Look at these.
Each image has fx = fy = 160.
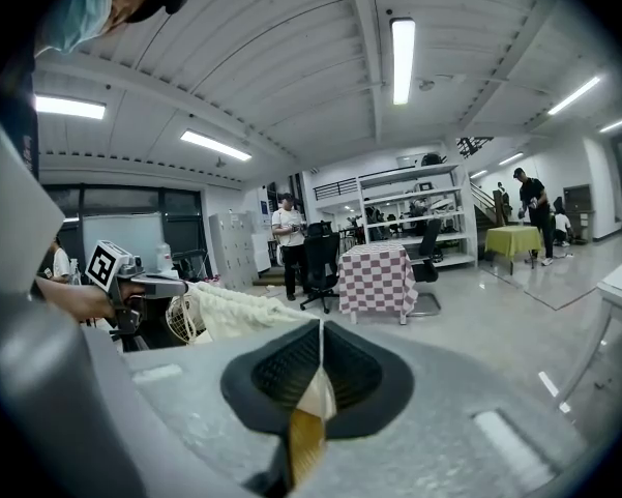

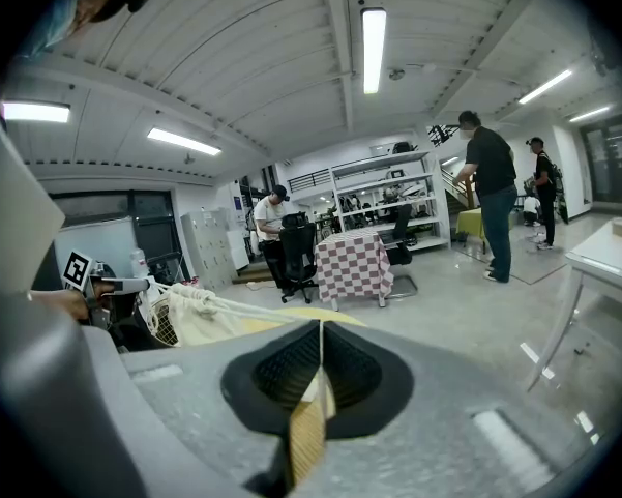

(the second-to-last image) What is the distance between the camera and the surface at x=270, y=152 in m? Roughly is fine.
about 2.7 m
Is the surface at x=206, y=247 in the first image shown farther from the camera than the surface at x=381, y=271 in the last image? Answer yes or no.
yes
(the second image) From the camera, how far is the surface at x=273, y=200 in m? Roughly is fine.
about 2.1 m
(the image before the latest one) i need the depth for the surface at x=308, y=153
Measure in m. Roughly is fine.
about 3.3 m
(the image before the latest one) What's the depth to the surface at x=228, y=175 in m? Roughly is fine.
about 3.6 m
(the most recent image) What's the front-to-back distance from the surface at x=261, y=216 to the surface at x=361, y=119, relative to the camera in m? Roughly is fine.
about 0.5 m
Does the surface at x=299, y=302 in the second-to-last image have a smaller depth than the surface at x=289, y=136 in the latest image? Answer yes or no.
yes
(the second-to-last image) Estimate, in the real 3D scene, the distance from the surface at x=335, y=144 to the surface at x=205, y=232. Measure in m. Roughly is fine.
about 3.7 m
